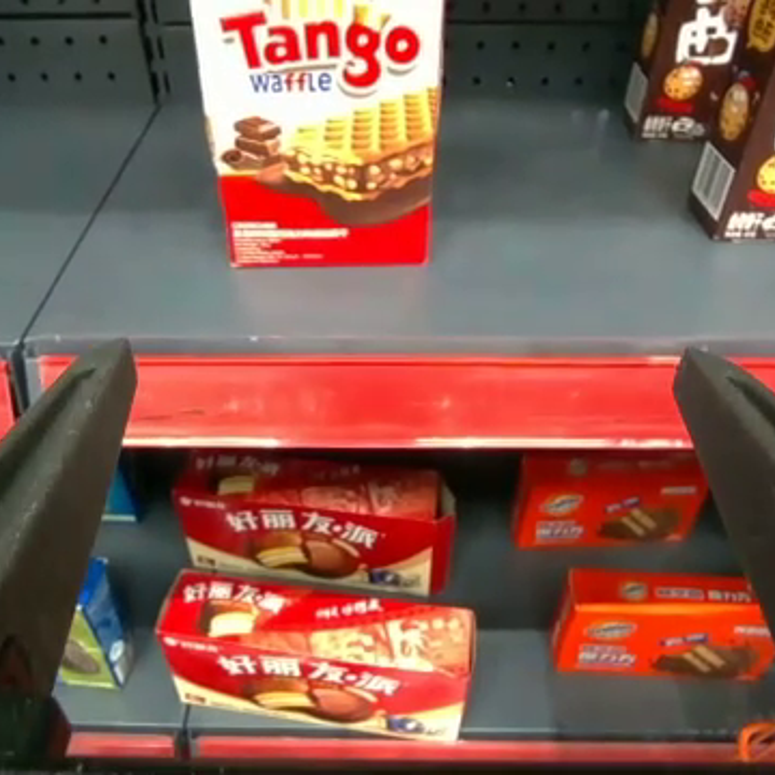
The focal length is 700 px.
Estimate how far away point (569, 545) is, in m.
0.701
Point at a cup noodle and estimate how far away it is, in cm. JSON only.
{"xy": [343, 524], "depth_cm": 60.5}
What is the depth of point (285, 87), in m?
0.287
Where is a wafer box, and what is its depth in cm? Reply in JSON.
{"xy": [668, 625], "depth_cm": 54.7}
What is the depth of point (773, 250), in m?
0.348
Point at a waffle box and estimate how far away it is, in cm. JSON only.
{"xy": [343, 659], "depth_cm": 50.3}
